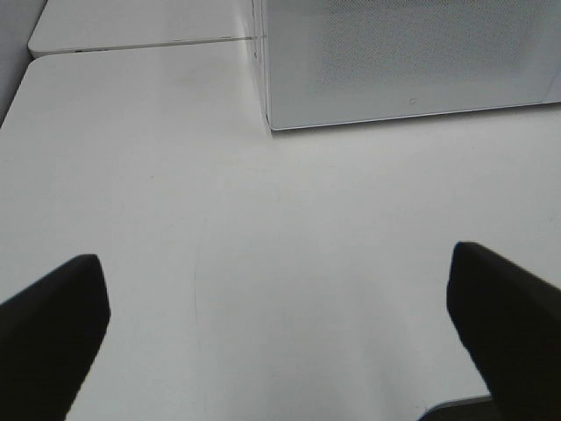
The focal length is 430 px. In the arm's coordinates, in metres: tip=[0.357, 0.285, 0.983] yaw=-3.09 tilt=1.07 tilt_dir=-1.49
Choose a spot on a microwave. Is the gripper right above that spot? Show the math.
Microwave: at (403, 61)
Spot straight below the gripper: below the picture
Error right in the picture ≈ 0.135 m
Error up in the picture ≈ 0.365 m
Picture right, in the arm's axes = (cos(yaw), sin(yaw)) = (cos(-3.09), sin(-3.09)) = (-0.999, -0.052)
Picture up, in the arm's axes = (-sin(yaw), cos(yaw)) = (0.052, -0.999)
Move = error right × picture right + error up × picture up = 0.135 × (-0.999, -0.052) + 0.365 × (0.052, -0.999) = (-0.116, -0.372) m
Target = tip + move = (0.357, 0.285) + (-0.116, -0.372) = (0.241, -0.087) m
Distance to move = √((-0.116)² + (-0.372)²) = 0.390 m
Lined up (within 0.02 m)? 0.390 ≥ 0.02, so no
